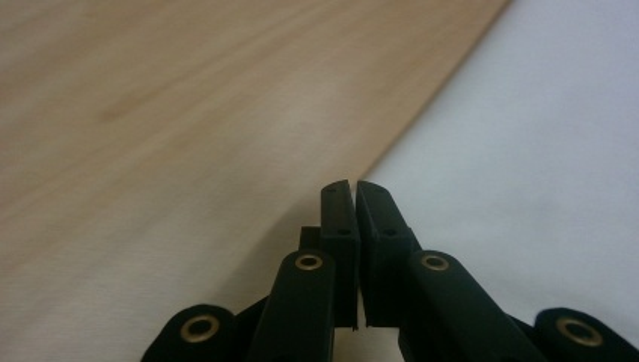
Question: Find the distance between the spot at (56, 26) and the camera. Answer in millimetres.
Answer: 147

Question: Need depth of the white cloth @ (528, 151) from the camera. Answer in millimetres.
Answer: 134

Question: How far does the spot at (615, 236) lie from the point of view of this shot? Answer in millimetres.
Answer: 121

